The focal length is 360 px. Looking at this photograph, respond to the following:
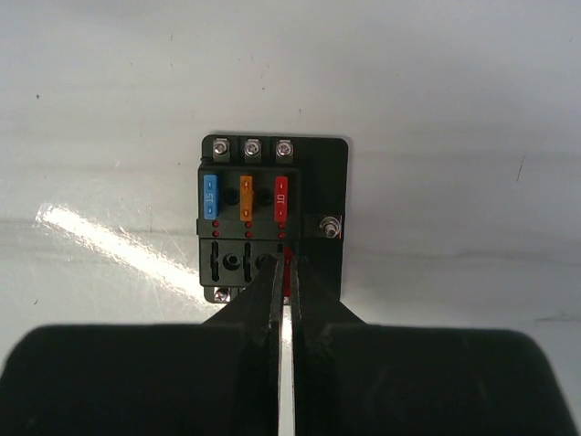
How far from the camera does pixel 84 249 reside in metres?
0.190

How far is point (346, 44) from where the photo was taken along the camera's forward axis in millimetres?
168

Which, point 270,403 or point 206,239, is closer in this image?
point 270,403

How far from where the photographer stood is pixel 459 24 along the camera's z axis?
6.49 inches

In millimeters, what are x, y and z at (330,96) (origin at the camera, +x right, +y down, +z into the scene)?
(19, -58, 172)

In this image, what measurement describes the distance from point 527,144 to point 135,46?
0.196 m

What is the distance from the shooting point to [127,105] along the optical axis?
17.7cm

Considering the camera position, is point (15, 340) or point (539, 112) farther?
point (15, 340)

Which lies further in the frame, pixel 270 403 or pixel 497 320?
pixel 497 320

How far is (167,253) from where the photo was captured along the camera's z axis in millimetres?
189

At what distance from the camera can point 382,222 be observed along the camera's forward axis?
0.182 meters

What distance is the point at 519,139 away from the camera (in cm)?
17.3

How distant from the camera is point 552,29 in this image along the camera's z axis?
16.4 cm

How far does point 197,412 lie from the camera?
0.095 ft

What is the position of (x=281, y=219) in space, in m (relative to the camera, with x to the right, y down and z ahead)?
(-0.004, 0.001, 0.161)

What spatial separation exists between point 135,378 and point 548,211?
0.680ft

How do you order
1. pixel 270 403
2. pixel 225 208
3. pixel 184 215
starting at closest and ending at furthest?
pixel 270 403
pixel 225 208
pixel 184 215

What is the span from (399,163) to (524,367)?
6.09 inches

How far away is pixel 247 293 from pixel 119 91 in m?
0.134

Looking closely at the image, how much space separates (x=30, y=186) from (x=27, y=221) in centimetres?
1.9

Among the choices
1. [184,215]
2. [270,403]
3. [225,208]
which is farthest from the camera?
[184,215]

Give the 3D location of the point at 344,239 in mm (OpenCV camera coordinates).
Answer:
(28, 11, 185)

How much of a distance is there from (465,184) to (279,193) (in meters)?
0.094
